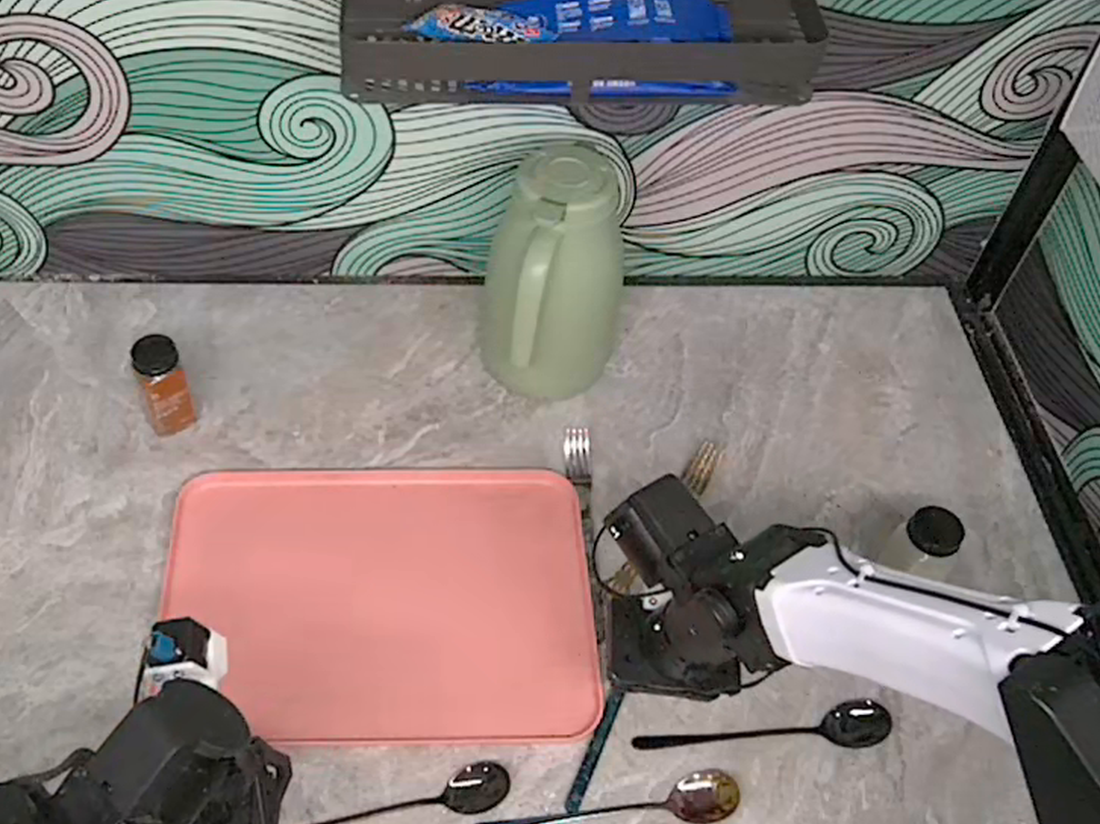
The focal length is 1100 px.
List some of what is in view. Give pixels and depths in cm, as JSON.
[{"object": "orange spice jar", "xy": [170, 402], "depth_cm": 106.3}, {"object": "small black spoon", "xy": [853, 726], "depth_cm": 87.3}, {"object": "green plastic pitcher", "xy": [555, 280], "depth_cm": 97.7}]
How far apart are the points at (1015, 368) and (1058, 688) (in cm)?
87.0
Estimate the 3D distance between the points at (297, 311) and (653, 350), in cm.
39.1
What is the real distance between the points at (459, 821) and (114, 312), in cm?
66.0
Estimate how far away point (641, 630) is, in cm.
83.7
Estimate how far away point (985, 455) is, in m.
1.095
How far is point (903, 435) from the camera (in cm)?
110.9
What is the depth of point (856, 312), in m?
1.220
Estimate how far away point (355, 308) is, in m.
1.219
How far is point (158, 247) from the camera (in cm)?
123.9
